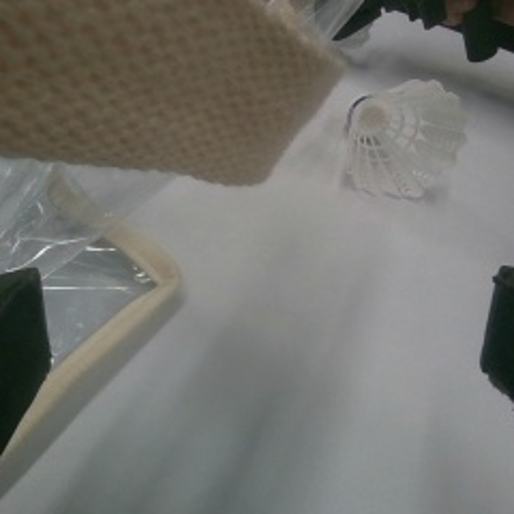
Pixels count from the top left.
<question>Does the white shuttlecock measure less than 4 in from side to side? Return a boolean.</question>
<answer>true</answer>
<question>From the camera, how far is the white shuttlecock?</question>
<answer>The depth is 10.6 in.</answer>
